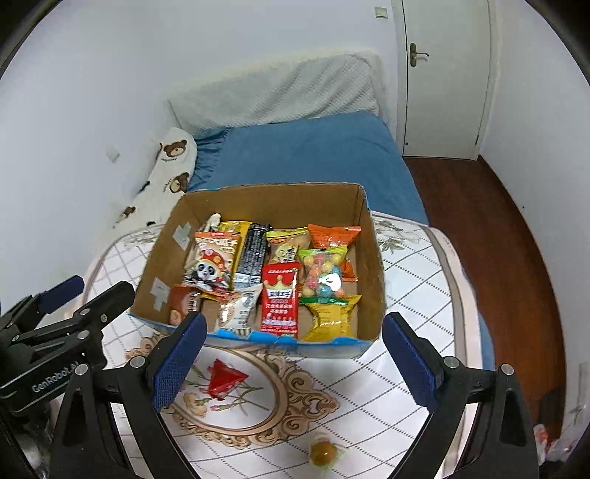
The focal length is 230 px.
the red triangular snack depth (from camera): 11.1 inches.
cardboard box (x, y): (374, 258)
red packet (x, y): (280, 299)
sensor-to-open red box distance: Can't see any open red box.
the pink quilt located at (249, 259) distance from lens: Not visible.
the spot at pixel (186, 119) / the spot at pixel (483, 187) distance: 95.5 inches.
